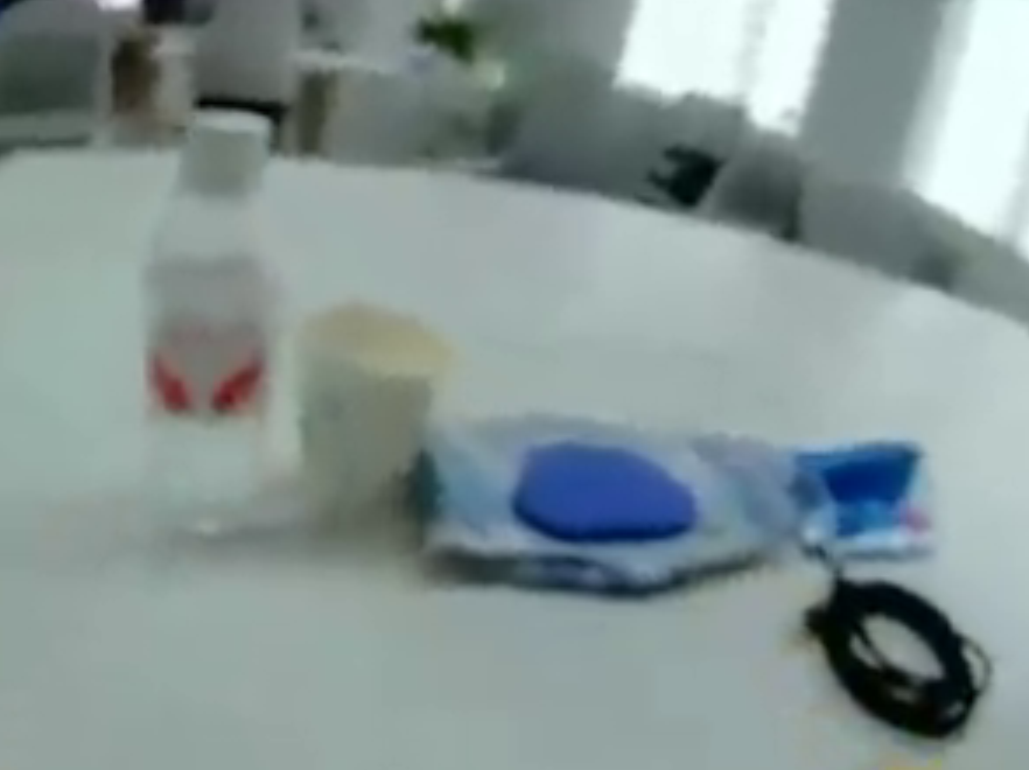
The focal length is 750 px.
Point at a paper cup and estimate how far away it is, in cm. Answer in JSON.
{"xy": [369, 365], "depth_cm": 30.2}
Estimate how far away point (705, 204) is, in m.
2.133
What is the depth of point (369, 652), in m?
0.281
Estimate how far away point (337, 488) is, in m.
0.335
